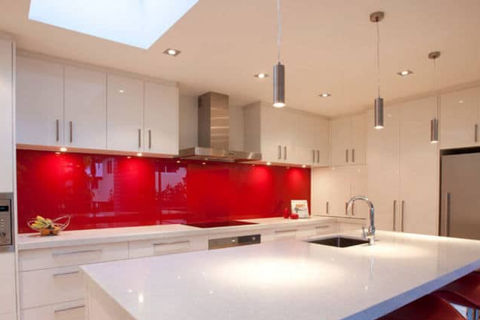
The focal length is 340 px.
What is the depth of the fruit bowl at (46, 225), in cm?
275.2
